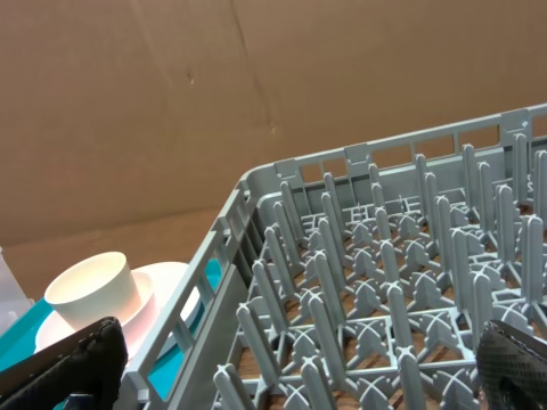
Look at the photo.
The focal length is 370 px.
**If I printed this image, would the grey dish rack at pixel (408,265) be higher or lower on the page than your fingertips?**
higher

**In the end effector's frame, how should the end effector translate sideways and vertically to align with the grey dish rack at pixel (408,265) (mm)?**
107 right and 139 down

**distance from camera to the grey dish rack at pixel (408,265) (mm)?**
370

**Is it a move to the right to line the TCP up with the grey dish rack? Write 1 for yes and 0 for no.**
1

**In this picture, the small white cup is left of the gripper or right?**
left

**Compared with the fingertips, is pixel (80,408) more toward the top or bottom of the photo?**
bottom

